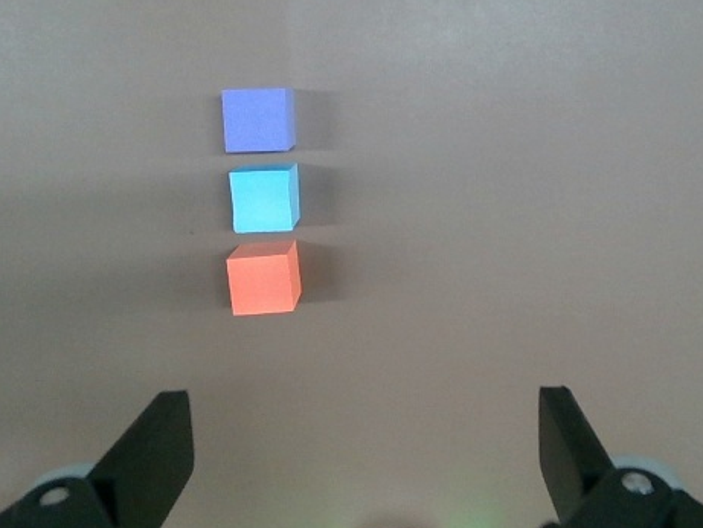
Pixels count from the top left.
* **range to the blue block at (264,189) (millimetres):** 582
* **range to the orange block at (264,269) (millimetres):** 593
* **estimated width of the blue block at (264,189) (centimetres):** 6.4
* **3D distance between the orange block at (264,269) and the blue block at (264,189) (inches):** 3.2
